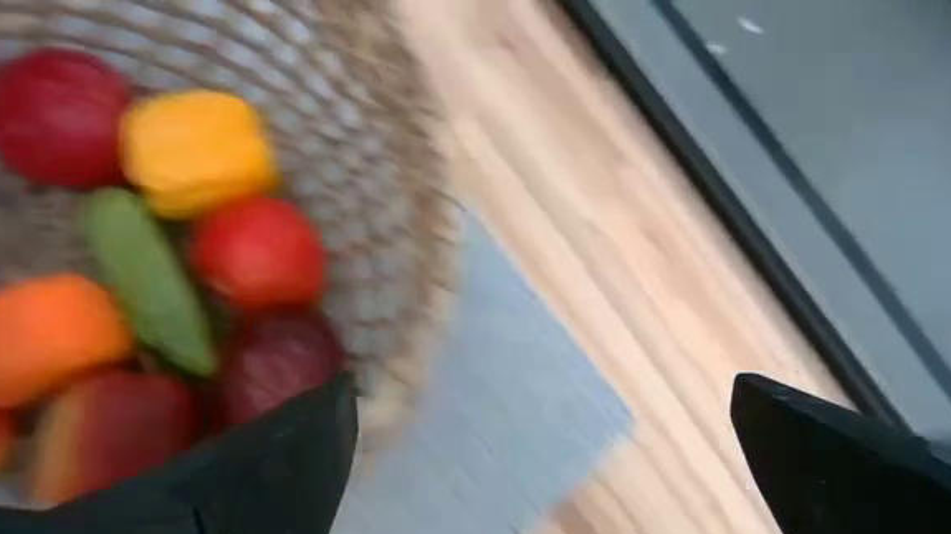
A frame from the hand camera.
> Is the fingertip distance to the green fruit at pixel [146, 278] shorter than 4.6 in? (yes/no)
No
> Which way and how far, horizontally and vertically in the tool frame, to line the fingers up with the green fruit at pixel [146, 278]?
Left 8.3 in, then down 1.5 in
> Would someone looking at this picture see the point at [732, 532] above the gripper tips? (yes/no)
No
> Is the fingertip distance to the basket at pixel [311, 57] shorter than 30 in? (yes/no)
Yes
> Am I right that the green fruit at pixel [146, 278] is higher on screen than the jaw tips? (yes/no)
Yes
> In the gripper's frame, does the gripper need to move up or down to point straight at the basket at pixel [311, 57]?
Up
